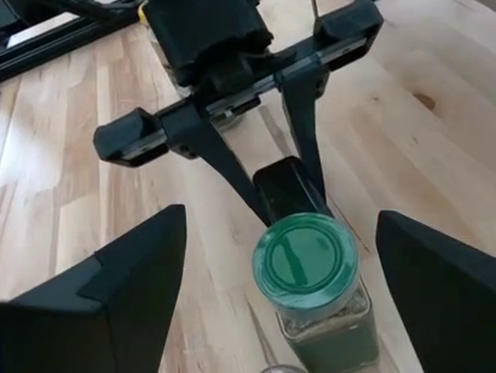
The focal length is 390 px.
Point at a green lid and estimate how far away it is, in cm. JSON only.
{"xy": [306, 256], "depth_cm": 16.6}
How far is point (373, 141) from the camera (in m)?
0.334
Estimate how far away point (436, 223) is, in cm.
27.0
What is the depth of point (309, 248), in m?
0.168
